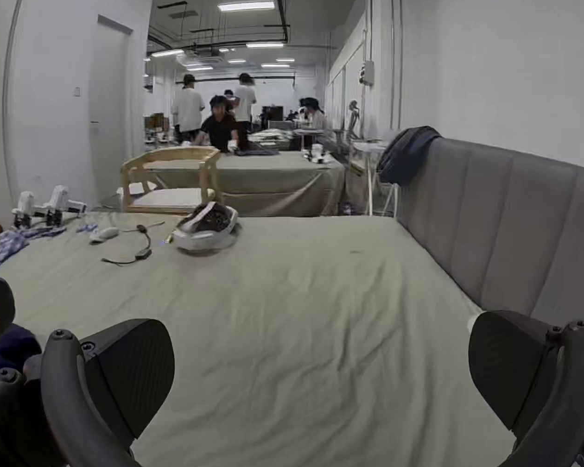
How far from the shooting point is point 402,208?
3.321ft

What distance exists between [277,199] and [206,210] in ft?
4.25

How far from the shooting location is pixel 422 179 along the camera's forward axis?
0.81 metres

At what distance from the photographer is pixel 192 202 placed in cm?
142.0

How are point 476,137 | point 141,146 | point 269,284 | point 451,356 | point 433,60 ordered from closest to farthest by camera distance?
point 451,356 → point 269,284 → point 476,137 → point 433,60 → point 141,146

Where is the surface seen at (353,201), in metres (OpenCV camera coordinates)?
(0.571, -0.294, 2.394)

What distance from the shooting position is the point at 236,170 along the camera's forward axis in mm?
2095

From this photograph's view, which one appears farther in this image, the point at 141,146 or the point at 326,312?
the point at 141,146

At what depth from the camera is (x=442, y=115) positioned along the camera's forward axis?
104.61 inches

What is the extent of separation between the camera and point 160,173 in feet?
6.85

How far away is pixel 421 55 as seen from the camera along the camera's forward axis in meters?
2.84

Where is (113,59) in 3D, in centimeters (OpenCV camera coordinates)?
(-244.7, -211.4, 243.4)

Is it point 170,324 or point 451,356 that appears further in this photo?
point 170,324

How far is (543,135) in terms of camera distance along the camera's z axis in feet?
3.92

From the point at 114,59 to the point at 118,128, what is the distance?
3.140 feet

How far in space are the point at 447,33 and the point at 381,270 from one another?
10.530ft

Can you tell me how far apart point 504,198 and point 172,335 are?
2.458 feet

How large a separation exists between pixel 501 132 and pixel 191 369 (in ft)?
8.50

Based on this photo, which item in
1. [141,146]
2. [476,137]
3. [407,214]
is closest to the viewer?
[407,214]

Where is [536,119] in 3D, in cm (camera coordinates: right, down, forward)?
(179.8, -76.3, 122.3)

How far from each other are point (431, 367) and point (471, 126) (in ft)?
8.75

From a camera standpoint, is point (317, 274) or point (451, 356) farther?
point (317, 274)

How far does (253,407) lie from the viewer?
1.215 feet
